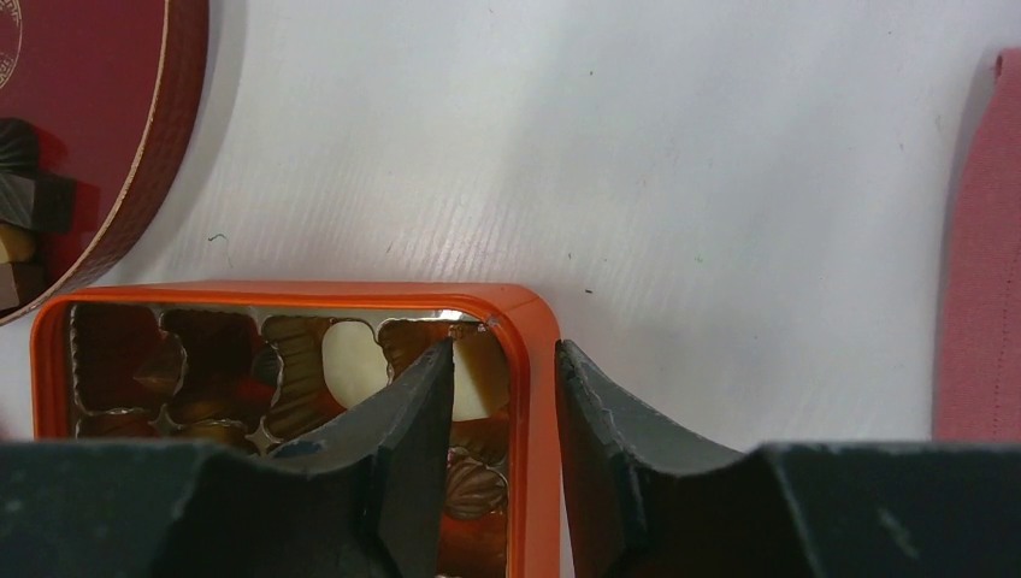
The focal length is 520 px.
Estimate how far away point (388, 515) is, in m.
0.066
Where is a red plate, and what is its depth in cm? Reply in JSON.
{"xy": [100, 57], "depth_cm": 23.7}
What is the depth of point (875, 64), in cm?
16.0
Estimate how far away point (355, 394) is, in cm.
18.4
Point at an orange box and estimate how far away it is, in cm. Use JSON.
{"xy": [508, 307], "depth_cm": 15.7}
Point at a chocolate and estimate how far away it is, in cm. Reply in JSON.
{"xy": [36, 195], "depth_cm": 23.5}
